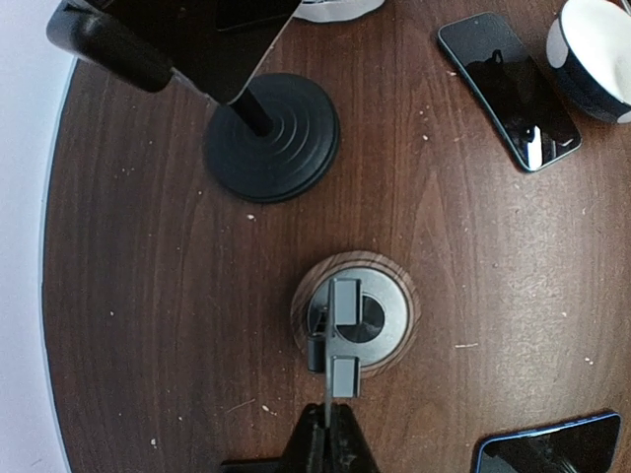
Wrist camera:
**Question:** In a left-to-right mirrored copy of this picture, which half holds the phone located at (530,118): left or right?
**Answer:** left

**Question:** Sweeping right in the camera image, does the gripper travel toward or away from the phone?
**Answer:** toward

